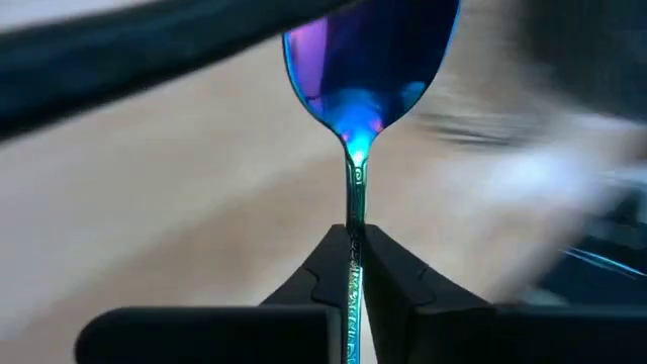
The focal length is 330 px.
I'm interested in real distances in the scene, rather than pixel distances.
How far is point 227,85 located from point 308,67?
5.9 cm

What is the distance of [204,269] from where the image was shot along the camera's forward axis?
0.152 metres

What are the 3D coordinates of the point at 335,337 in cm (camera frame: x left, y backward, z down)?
(-0.1, -4.0, 1.8)

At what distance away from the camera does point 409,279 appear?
0.224 feet

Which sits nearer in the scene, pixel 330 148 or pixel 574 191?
pixel 330 148

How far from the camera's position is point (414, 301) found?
60 millimetres

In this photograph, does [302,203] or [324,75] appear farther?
[302,203]

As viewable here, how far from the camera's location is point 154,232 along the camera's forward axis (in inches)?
5.33

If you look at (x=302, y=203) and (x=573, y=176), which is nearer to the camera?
(x=302, y=203)

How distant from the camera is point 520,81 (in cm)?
26.0

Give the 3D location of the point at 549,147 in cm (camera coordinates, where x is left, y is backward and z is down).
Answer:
(-22.8, -33.1, -3.9)

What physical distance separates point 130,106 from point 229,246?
0.074m

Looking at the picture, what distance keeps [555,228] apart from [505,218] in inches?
5.40

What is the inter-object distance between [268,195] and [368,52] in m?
0.090

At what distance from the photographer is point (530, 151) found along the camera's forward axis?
307mm

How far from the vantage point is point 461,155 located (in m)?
0.244

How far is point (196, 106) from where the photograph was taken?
0.132 metres

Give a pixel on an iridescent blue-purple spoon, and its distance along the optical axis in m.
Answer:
(367, 51), 0.095 m
